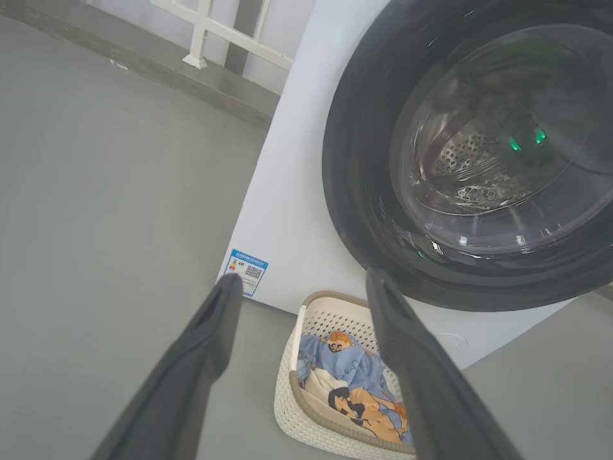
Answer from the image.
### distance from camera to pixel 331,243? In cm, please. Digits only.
48.1

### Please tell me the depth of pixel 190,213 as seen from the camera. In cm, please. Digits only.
69.2

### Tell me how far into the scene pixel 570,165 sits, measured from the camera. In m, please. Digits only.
0.413

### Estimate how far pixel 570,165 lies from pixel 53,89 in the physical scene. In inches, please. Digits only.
42.1

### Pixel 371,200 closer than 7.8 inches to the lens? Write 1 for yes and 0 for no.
0

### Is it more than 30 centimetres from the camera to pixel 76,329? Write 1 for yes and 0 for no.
1

